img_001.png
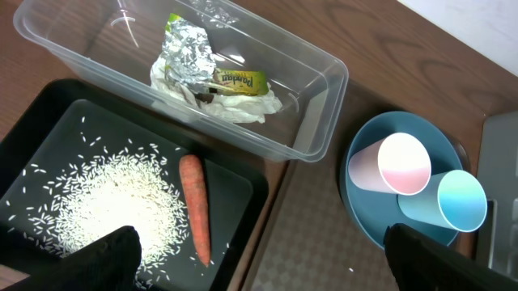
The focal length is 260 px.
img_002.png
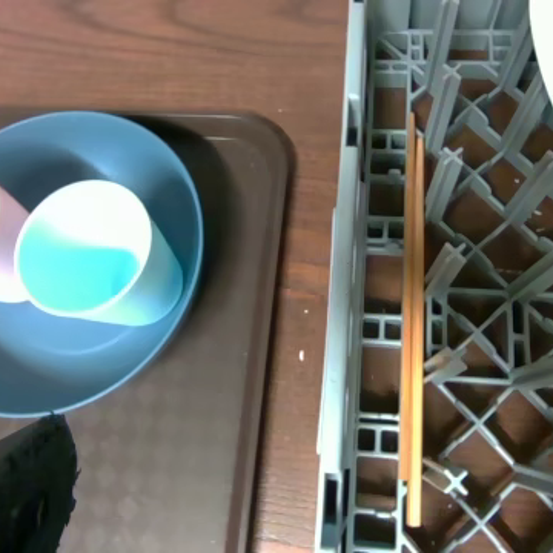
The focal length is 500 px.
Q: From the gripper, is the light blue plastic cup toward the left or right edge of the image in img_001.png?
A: right
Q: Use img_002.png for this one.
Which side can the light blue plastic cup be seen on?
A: left
